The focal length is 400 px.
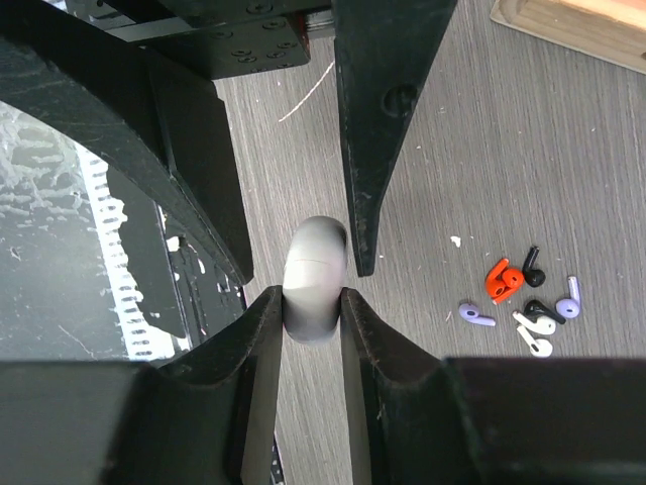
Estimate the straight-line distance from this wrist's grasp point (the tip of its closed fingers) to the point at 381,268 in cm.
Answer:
19.9

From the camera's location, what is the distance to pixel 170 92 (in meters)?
0.11

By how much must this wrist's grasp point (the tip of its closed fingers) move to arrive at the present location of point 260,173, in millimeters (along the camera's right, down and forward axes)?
(-47, -82, 194)

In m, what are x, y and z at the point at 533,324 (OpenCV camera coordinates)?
(0.177, 0.064, 0.322)

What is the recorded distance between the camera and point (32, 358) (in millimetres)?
404

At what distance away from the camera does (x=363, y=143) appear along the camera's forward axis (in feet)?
0.32

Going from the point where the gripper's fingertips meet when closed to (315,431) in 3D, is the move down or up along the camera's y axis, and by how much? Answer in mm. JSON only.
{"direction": "down", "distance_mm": 156}

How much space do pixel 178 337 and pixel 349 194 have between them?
31.5 cm

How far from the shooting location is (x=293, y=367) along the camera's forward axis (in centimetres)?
36.6

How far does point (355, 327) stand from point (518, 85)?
0.29m

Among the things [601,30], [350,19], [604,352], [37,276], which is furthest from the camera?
[37,276]

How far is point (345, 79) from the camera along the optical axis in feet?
0.26

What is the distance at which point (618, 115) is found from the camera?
297mm

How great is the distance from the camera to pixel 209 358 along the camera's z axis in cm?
8.0

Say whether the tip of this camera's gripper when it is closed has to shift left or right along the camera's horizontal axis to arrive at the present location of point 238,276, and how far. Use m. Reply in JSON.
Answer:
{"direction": "left", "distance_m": 0.028}

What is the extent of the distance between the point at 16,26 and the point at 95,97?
1.7 centimetres

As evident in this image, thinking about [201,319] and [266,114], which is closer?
[266,114]

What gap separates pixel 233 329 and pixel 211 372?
1.14 inches

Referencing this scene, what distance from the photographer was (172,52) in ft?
0.37

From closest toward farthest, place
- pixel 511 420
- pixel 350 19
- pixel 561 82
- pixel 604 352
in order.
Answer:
pixel 511 420 → pixel 350 19 → pixel 561 82 → pixel 604 352

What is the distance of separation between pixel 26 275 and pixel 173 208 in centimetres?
36.9

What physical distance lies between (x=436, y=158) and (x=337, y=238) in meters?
0.21

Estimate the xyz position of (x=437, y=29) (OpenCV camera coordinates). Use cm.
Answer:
(2.1, -3.8, 6.9)

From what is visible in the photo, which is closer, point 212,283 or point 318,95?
point 318,95

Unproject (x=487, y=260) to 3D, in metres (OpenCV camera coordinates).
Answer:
(0.140, 0.011, 0.326)

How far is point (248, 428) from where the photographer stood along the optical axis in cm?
7.5

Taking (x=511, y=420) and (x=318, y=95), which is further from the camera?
(x=318, y=95)
